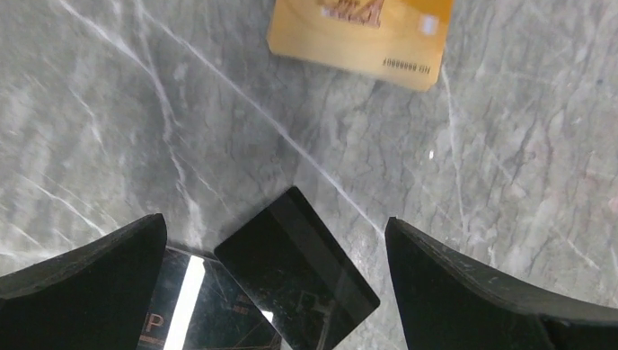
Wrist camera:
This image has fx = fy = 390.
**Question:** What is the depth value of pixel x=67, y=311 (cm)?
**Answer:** 8.2 centimetres from the camera.

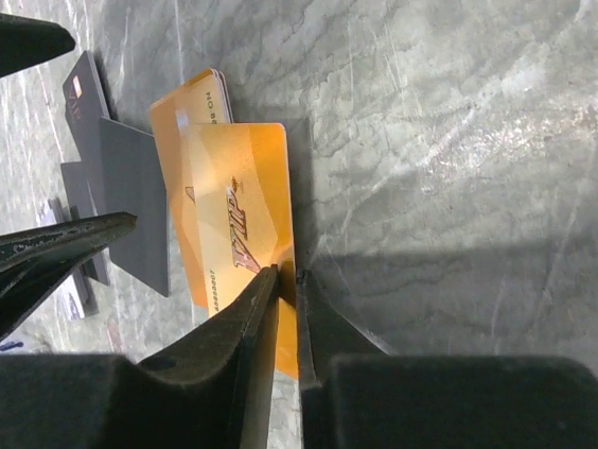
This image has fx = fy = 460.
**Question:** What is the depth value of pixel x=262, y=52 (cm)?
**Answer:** 14.6 centimetres from the camera.

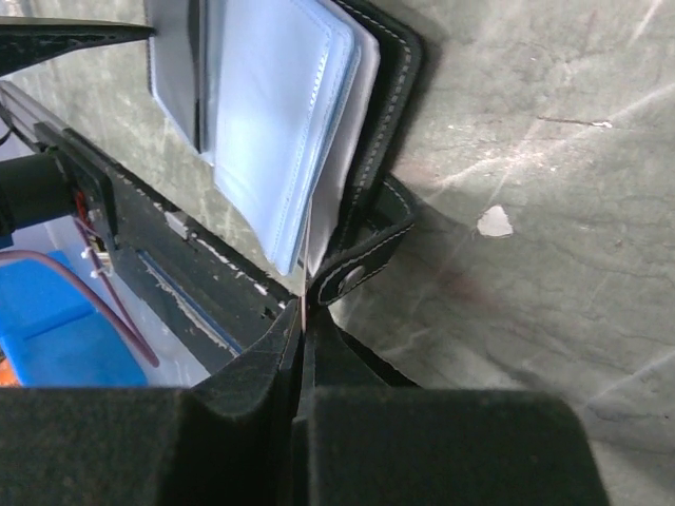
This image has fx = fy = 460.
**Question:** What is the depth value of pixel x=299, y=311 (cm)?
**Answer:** 12.9 centimetres from the camera.

